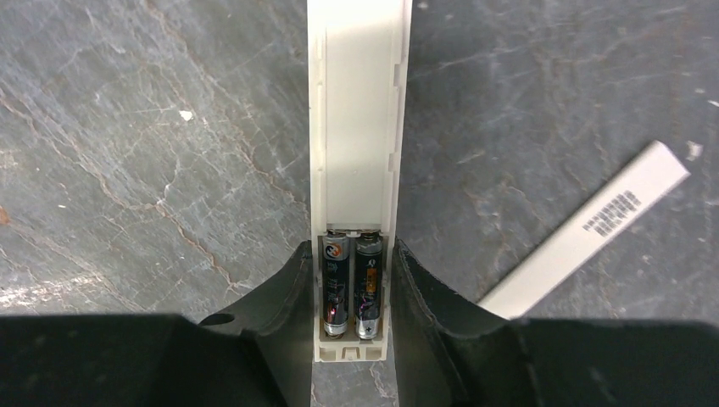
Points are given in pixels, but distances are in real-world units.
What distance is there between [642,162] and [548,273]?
0.072m

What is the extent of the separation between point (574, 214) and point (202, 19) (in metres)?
0.189

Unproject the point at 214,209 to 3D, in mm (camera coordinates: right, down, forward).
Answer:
(-62, 3, 159)

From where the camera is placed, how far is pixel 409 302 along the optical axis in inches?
3.36

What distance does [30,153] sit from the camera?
138 mm

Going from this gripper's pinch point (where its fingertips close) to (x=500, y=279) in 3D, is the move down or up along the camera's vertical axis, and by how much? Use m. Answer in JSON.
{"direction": "down", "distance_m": 0.024}

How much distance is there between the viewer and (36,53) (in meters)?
0.123

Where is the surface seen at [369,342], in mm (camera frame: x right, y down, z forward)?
(4, 53, 140)

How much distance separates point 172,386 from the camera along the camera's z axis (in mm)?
33

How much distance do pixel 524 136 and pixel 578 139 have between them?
0.027 metres

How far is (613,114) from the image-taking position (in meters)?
0.163

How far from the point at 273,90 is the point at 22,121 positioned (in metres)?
0.091

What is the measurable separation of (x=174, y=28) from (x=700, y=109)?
226 mm

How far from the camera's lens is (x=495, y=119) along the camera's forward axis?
0.513ft

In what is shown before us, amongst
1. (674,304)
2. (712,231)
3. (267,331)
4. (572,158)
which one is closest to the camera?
(267,331)

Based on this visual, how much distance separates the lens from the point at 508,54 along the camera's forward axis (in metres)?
0.144

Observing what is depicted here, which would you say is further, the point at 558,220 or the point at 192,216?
the point at 558,220

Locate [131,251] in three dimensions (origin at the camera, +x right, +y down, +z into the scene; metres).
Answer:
(-0.101, 0.021, 0.163)

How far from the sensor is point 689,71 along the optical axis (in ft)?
0.518

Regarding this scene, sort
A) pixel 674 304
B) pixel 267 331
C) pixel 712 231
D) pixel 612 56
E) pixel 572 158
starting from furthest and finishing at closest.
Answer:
pixel 674 304
pixel 712 231
pixel 572 158
pixel 612 56
pixel 267 331

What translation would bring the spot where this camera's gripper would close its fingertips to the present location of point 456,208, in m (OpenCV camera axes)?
(0.049, -0.015, 0.026)

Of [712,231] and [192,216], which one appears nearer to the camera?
[192,216]

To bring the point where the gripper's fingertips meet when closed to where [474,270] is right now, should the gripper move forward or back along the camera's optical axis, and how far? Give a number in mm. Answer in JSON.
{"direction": "forward", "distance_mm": 46}

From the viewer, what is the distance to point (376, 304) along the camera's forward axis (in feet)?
0.442

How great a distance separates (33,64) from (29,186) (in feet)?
0.161

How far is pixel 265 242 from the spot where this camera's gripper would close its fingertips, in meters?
0.046
